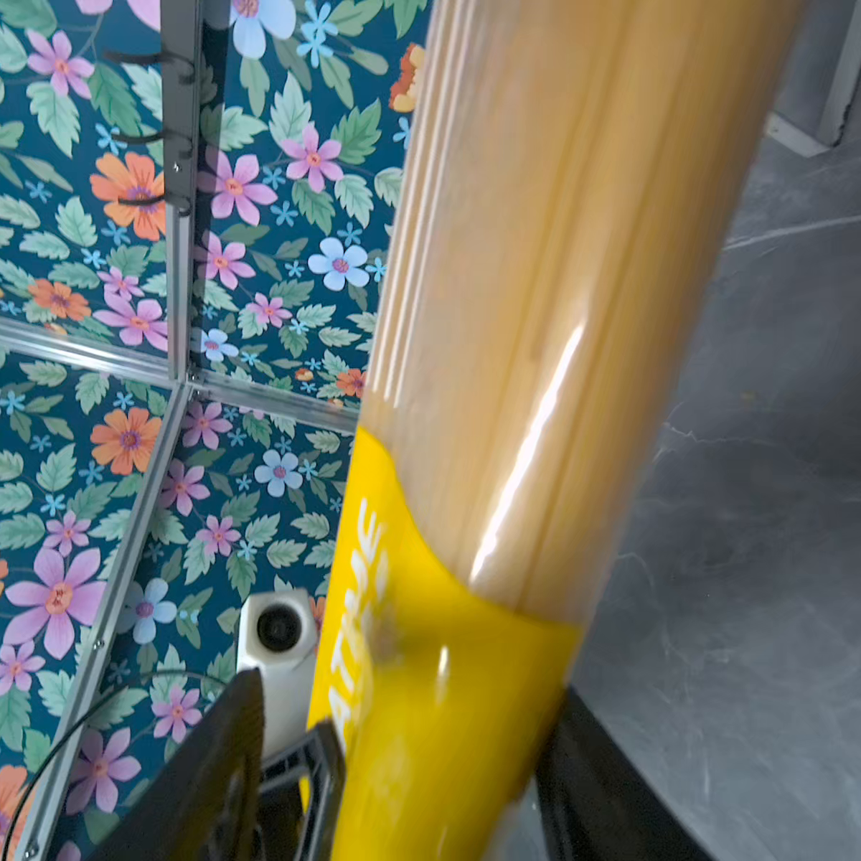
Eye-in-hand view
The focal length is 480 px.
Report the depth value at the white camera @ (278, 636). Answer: Looks like 9.3 inches.
